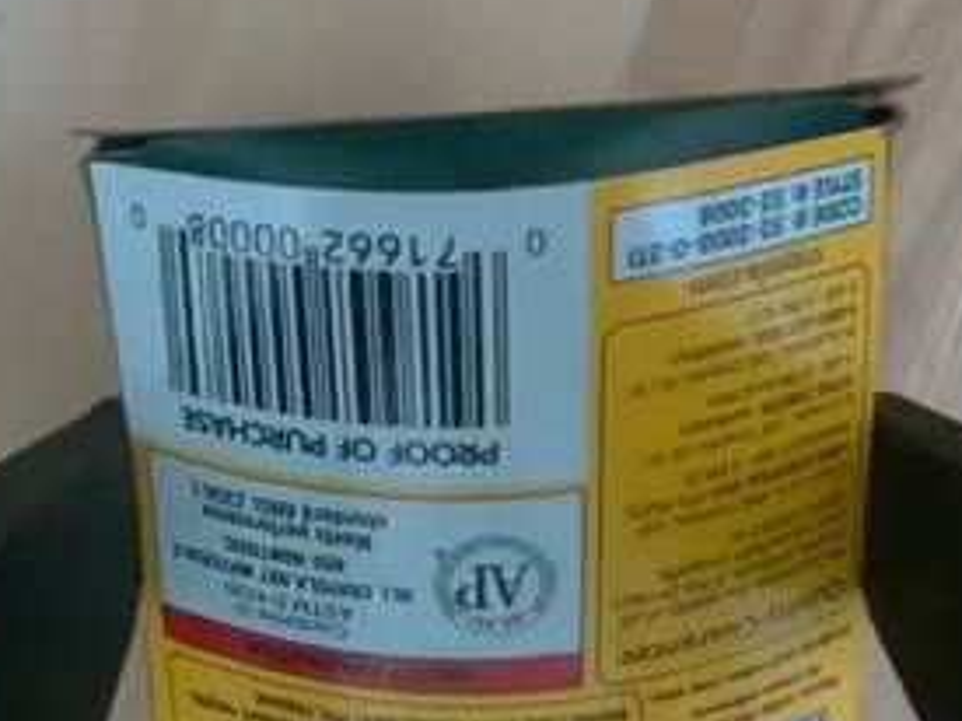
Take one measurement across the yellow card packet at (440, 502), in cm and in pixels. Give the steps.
Actual size ≈ 6.1 cm
Endpoints: (140, 523), (866, 473)
Size in pixels = √((866 - 140)² + (523 - 473)²) = 728 px
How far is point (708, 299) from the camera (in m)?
0.085
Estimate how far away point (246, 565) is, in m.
0.091
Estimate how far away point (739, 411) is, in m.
0.088
